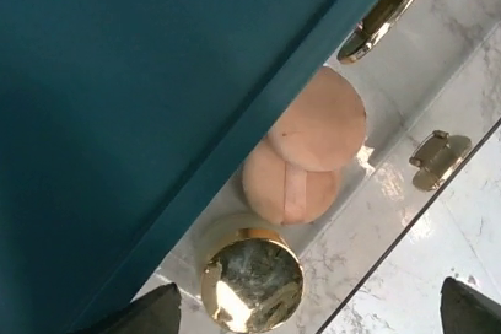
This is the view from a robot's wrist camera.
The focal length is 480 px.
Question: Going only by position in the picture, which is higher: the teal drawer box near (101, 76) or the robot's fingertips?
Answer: the teal drawer box near (101, 76)

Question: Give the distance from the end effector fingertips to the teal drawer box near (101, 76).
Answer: 0.082 metres

